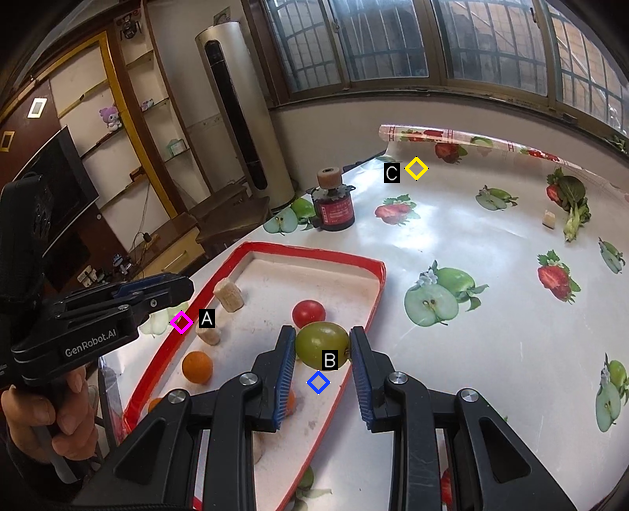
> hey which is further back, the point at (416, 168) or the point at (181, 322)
The point at (416, 168) sits farther back.
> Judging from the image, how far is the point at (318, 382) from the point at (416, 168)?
Best guess: 46 centimetres.
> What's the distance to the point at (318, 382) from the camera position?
I'd estimate 20 centimetres.
